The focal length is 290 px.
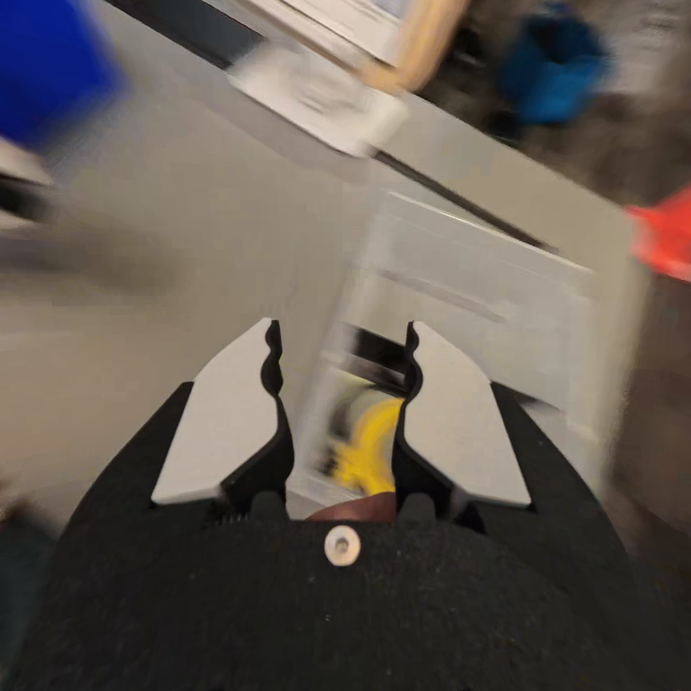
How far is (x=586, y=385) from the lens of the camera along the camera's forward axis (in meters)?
0.363

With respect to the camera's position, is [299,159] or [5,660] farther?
[299,159]

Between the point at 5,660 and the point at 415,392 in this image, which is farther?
the point at 5,660

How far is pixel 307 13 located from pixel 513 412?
447 millimetres

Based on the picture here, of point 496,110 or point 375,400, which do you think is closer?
point 375,400

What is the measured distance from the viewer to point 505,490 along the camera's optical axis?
0.062 meters

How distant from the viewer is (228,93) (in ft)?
1.455

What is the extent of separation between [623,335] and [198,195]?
60.1 cm

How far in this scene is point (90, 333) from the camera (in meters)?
0.309

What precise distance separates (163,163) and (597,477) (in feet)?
2.161

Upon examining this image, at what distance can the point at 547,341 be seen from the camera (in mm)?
310

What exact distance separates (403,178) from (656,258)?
1654 millimetres

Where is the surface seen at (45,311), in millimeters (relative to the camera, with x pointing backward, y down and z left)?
(-309, -37, 320)

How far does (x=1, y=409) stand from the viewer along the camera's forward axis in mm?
276

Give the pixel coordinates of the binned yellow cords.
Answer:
(368, 445)

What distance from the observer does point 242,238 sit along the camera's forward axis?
0.369m

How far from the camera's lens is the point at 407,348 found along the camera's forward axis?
0.122 m

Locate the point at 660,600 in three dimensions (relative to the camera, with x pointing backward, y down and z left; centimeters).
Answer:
(-90.4, 79.6, -98.3)
